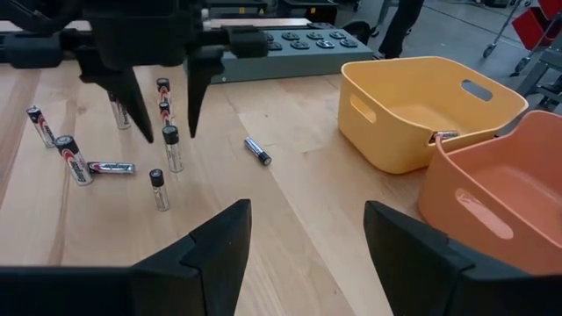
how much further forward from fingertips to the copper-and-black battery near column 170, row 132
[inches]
Roughly 6.0 inches.

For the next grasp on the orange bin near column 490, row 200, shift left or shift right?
The answer is right.

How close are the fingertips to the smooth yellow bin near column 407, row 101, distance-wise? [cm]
My estimate: 38.5 centimetres.

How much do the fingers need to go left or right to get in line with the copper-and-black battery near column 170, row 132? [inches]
I'd say 4.4 inches to the left.

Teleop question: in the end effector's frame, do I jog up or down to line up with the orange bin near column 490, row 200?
It's down in the gripper's frame.

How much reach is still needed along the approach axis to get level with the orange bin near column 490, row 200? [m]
0.081 metres along the approach axis.

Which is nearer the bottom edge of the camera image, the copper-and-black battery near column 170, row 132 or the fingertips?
The fingertips are closer to the bottom edge than the copper-and-black battery near column 170, row 132.

